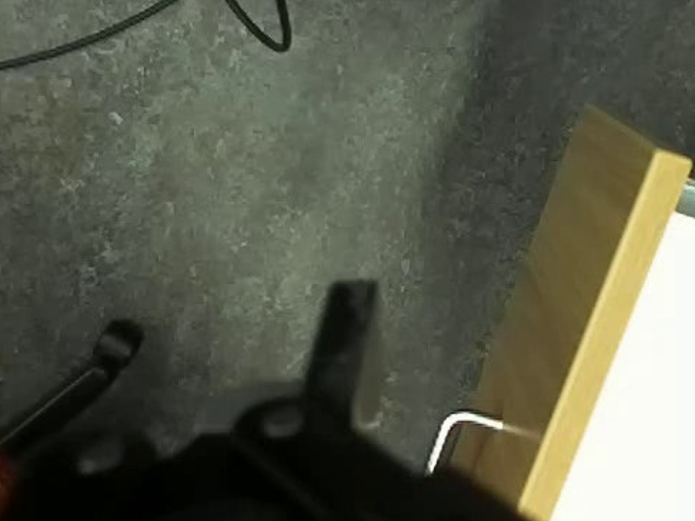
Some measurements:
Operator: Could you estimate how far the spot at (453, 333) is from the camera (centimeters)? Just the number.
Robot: 135.5
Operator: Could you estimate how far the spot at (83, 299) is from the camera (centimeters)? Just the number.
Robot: 138.1
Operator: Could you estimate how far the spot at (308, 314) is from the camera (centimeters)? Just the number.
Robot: 136.1
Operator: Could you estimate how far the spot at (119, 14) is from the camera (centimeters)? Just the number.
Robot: 128.3
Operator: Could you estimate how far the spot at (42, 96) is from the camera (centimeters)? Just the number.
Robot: 131.4
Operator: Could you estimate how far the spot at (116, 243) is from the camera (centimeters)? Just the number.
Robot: 135.8
